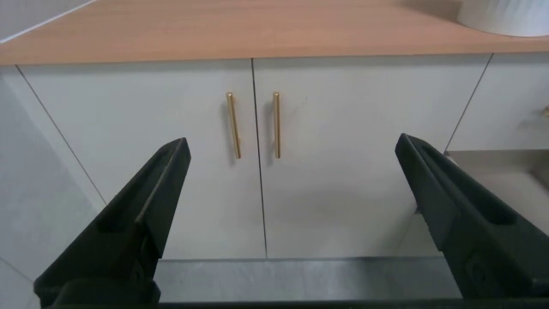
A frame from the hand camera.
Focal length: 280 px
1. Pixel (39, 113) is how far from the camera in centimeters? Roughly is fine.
51
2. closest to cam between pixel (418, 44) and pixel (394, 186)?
pixel (418, 44)
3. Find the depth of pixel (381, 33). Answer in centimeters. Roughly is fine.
47
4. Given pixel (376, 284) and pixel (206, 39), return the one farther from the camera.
pixel (376, 284)
